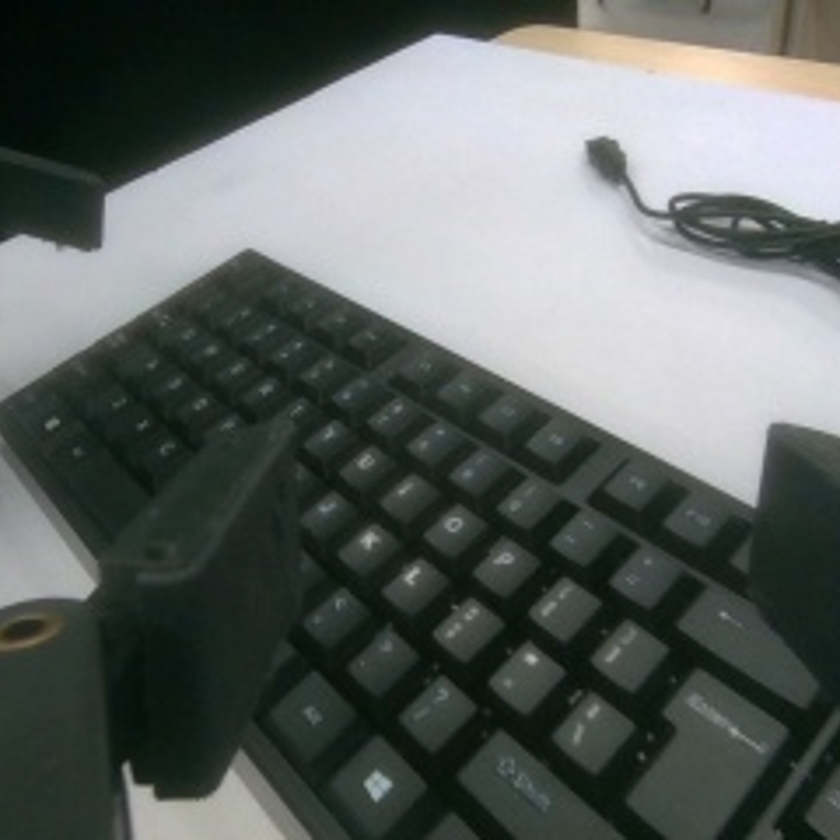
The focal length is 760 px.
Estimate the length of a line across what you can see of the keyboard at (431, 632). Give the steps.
True size: about 12.7 cm
Edge pixels: (261, 765), (656, 458)
Size in pixels = sqrt((656 - 261)^2 + (765 - 458)^2) = 500 px
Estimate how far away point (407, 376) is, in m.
0.252
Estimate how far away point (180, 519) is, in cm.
7.4
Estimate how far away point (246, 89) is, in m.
0.564
